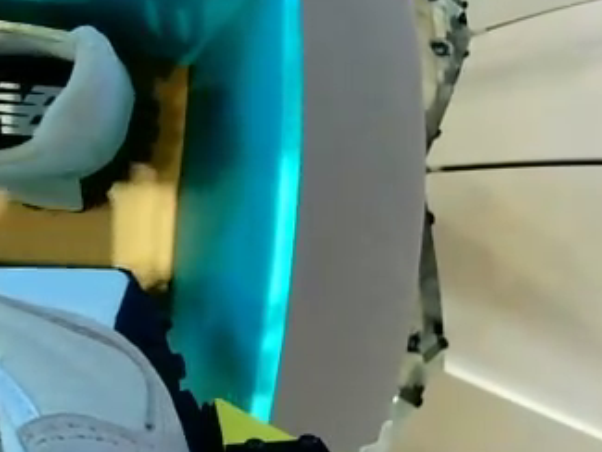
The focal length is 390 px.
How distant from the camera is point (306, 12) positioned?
0.307 metres

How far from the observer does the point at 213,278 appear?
18.2 centimetres

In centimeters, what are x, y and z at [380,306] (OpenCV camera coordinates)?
(7.6, 7.1, 35.2)

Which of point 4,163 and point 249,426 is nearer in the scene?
point 249,426

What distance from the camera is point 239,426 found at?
9.2cm

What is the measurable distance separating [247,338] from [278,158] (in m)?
0.067

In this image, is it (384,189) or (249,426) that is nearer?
(249,426)

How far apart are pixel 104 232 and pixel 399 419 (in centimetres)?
160.8

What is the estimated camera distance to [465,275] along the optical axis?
1260 millimetres

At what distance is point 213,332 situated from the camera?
174 mm

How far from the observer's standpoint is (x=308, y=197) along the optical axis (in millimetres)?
306

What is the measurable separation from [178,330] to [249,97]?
14.9 cm

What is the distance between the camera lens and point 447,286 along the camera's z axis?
1.344 meters

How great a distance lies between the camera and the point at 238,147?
0.168 m

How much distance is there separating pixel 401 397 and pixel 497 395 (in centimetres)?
42.3

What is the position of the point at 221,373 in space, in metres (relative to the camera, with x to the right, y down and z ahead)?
(-0.033, 0.064, 0.160)

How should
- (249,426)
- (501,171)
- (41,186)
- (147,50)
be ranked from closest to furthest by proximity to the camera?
(249,426)
(41,186)
(147,50)
(501,171)

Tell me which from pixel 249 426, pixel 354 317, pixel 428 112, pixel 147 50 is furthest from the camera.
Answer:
pixel 428 112

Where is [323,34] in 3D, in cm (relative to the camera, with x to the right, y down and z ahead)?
(2.9, -16.5, 31.6)

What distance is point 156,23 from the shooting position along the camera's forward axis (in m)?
0.190

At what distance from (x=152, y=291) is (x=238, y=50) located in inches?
6.30

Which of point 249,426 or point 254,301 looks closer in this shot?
point 249,426

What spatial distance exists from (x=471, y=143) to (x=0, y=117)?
1295mm
